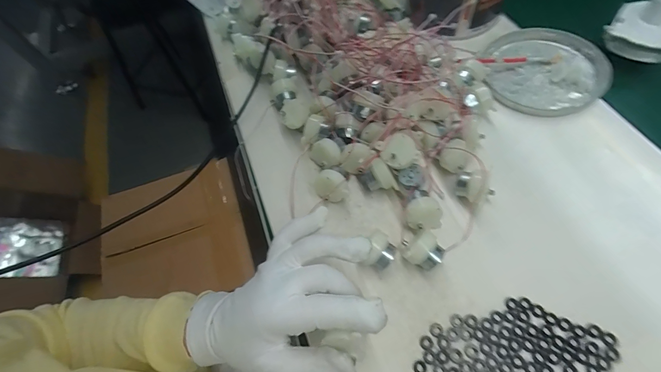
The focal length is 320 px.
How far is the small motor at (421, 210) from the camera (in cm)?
29.9
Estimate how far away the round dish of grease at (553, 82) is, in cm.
37.6
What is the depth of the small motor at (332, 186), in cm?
32.1
